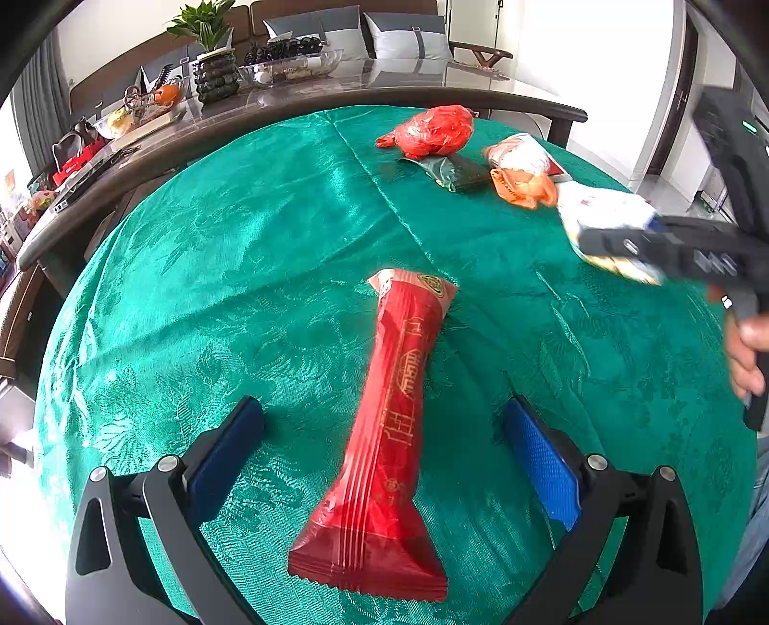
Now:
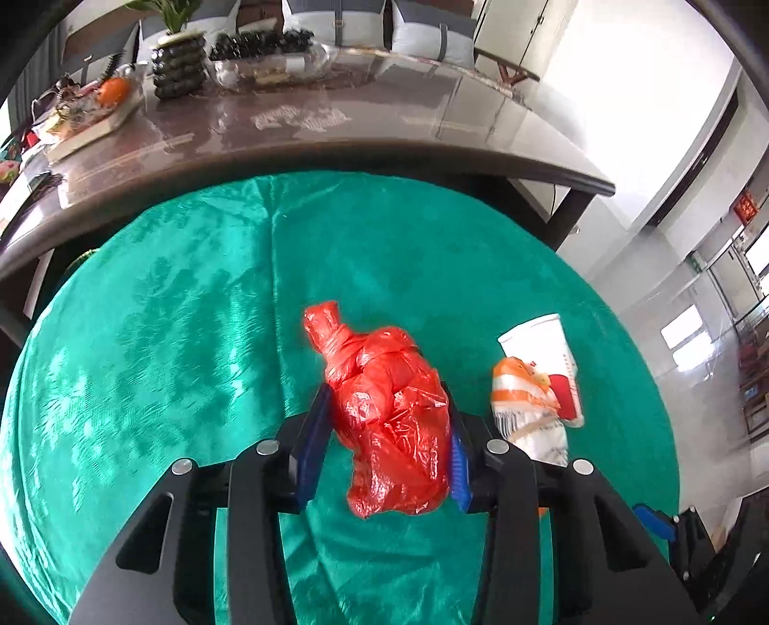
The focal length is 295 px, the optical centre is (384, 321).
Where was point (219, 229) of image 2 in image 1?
[298, 132]
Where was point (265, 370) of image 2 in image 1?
[349, 163]
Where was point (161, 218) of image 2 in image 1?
[248, 139]
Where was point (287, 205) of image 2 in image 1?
[340, 119]
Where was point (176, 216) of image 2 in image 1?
[260, 136]
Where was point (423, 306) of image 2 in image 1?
hidden
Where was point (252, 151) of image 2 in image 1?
[307, 99]
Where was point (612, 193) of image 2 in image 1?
[584, 119]
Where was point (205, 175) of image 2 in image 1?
[277, 115]
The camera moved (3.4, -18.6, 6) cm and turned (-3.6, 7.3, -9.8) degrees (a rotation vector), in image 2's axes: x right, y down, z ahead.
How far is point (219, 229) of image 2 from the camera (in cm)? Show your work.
Same point in image 1: (298, 132)
Lens distortion: too large to triangulate
Depth ≈ 20.0 cm
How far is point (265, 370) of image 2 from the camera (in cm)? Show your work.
Same point in image 1: (349, 163)
Lens distortion: too large to triangulate
Depth ≈ 15.6 cm
